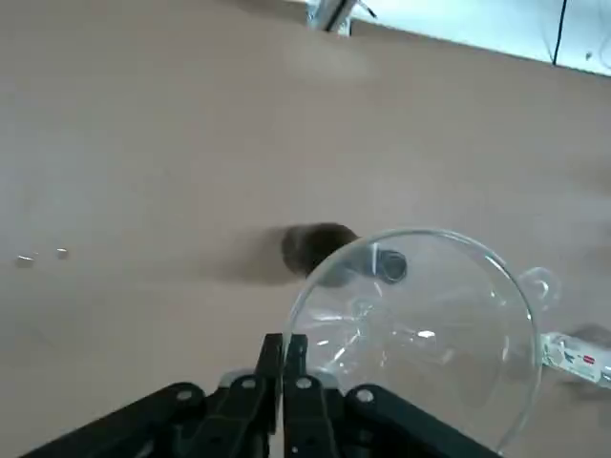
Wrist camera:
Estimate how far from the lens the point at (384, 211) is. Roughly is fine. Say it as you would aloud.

Twenty-five inches.

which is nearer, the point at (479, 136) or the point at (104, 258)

The point at (104, 258).

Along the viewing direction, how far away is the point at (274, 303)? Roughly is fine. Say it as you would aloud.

Twenty-three inches.

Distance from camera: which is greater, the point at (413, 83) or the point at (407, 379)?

The point at (413, 83).

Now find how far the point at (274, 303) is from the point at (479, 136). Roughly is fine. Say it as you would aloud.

Nineteen inches.

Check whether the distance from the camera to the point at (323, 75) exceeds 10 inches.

Yes.

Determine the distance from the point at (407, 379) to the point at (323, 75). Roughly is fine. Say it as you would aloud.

Twenty-one inches.

